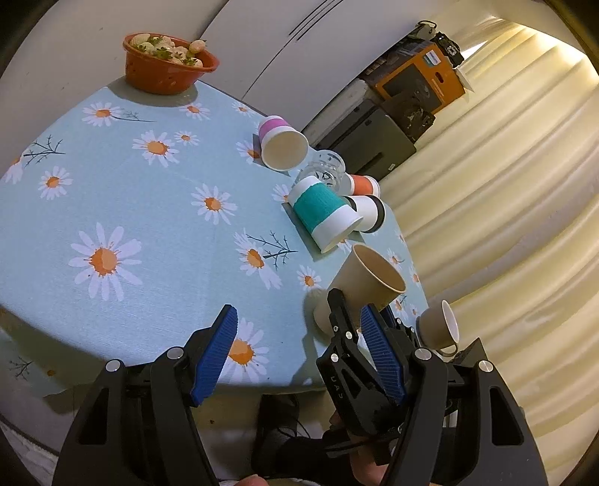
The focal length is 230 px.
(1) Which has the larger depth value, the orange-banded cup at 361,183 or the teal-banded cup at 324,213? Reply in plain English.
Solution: As for the orange-banded cup at 361,183 and the teal-banded cup at 324,213, the farther away is the orange-banded cup.
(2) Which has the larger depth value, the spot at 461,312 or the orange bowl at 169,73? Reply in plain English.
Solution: As for the spot at 461,312 and the orange bowl at 169,73, the farther away is the spot at 461,312.
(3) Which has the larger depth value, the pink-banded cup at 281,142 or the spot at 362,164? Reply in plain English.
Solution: As for the pink-banded cup at 281,142 and the spot at 362,164, the farther away is the spot at 362,164.
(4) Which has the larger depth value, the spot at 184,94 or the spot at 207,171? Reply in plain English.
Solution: As for the spot at 184,94 and the spot at 207,171, the farther away is the spot at 184,94.
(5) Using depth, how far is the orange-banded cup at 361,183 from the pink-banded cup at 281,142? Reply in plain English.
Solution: The orange-banded cup at 361,183 and the pink-banded cup at 281,142 sit about 19.6 cm from each other.
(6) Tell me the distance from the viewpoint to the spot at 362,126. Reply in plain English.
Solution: In camera coordinates, the spot at 362,126 has a depth of 112.2 cm.
